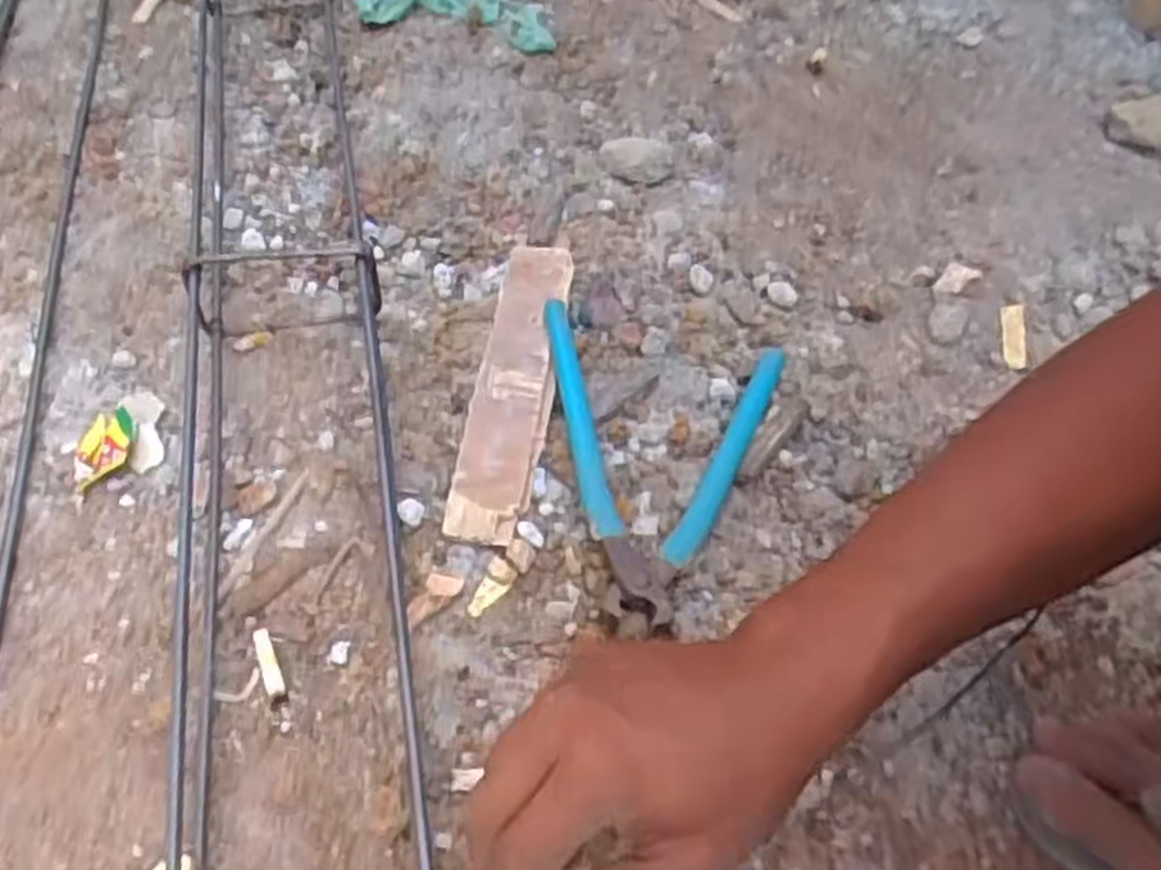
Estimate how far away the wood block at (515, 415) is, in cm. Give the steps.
Opposite edges: (546, 247), (479, 546)
Physical span: about 19.3 cm
Span in pixels = sqrt((546 - 479)^2 + (546 - 247)^2) = 306 px
Focal length: about 990 px
Distance = focal length * physical span / span in pixels = 990 * 19.3 / 306 = 62.4 cm
